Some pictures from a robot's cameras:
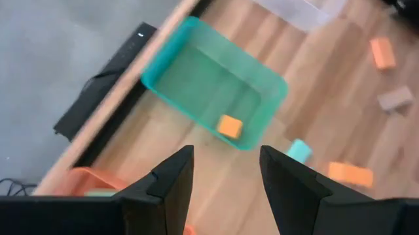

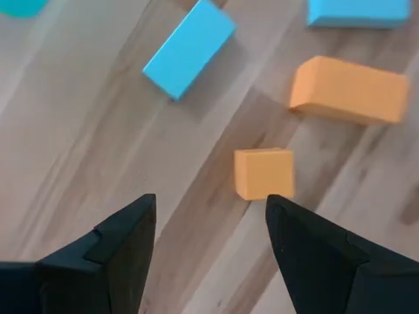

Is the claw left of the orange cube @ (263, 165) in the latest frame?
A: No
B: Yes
B
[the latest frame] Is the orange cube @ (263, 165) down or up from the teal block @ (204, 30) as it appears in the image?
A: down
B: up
A
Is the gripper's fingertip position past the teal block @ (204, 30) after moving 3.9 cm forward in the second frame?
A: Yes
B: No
B
